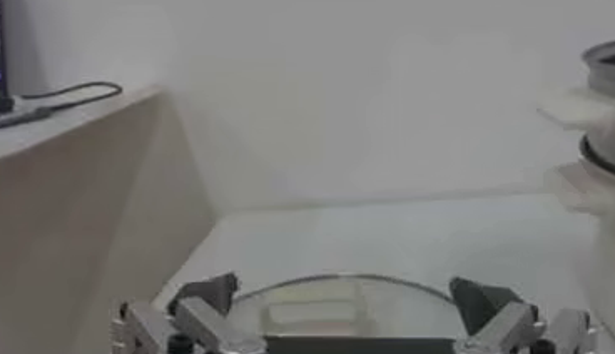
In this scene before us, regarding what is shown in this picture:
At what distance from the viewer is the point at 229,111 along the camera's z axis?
820mm

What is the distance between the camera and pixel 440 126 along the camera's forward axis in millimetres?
755

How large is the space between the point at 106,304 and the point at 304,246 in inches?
18.15

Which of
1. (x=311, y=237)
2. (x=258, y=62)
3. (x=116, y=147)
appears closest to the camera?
(x=311, y=237)

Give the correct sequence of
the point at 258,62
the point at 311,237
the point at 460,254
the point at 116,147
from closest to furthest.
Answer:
the point at 460,254, the point at 311,237, the point at 258,62, the point at 116,147

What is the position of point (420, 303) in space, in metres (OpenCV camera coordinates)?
(0.108, 0.120, 0.527)

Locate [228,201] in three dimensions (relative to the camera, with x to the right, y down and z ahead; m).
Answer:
(-0.122, 0.036, 0.859)

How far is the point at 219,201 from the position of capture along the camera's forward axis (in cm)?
86.2

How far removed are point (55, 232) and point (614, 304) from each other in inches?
33.18

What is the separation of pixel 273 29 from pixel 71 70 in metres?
0.34

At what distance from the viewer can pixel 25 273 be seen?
38.43 inches

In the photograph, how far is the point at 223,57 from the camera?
79.8cm

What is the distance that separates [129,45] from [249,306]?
1.534 feet

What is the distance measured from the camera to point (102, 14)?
82.2cm

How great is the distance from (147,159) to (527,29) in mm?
587

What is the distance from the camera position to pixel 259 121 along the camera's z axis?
0.81 m

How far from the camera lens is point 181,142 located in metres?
0.85

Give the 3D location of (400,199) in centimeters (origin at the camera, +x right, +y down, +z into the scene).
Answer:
(13.4, 3.2, 79.2)

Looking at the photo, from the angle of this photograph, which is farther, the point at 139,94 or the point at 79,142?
the point at 79,142

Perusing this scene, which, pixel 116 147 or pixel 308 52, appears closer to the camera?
pixel 308 52

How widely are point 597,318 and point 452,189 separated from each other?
325 mm

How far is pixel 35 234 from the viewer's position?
95.2 centimetres

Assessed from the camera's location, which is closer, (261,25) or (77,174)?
(261,25)
